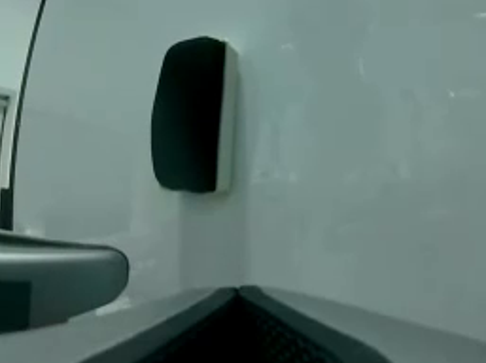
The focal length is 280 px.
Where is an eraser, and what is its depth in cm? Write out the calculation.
Position in the image: (193, 116)
Opposite edges: (189, 193), (197, 39)
Apparent span = sqrt((197 - 189)^2 + (193 - 39)^2) = 154 px
Actual span: about 10.7 cm
Depth = focal length * actual span / apparent span = 280 * 10.7 / 154 = 19.5 cm
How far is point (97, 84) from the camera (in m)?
0.299
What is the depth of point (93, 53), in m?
0.317
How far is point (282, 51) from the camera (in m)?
0.191
